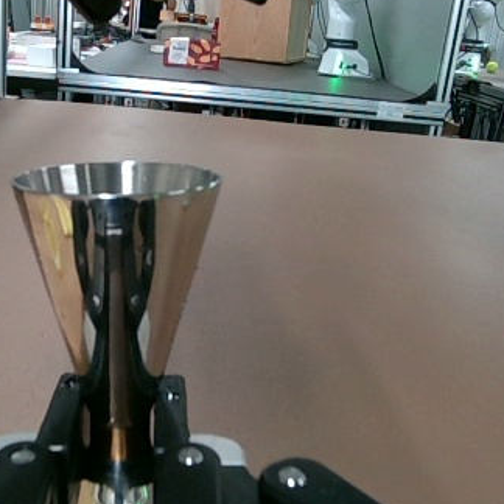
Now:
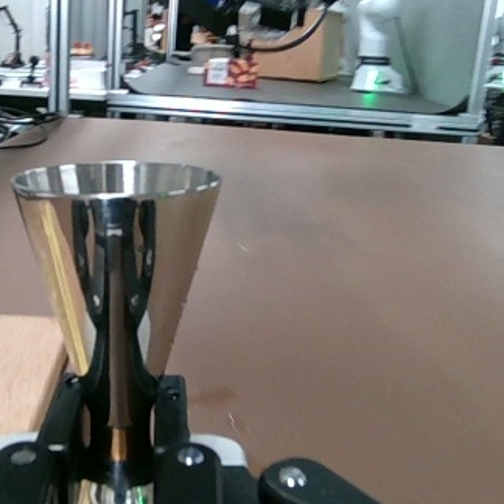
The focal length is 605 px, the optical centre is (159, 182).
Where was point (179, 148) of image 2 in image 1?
[120, 137]
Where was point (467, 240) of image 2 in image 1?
[434, 258]
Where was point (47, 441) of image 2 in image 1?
on the gripper
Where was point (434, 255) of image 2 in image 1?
[396, 280]
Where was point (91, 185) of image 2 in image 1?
moved
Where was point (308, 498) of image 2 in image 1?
on the gripper
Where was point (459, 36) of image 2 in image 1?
[429, 20]
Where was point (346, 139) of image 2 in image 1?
[312, 128]
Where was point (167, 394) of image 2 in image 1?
on the gripper
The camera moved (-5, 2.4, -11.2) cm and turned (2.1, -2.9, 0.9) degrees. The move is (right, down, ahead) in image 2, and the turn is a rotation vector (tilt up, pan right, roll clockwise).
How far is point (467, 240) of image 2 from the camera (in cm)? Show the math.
Match in image 1: (434, 258)
Lens distortion: small
With the camera's turn undone = (434, 258) rotated by (-2.1, 2.9, -0.9) degrees = (475, 278)
Disparity in y = 278 - 240 = 38 px
Pixels from centre = 278 - 182 = 96 px
Depth = (focal length · move down - pixels from centre · move ahead) / disparity = (605 · 2.4 - 96 · (-11.2)) / 38 = (1452 - (-1075.2)) / 38 = 2527.2 / 38 = 66.5 cm
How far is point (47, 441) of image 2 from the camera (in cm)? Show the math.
Match in image 1: it moves with the camera, so can't triangulate
Depth by eye ≈ 12.7 cm
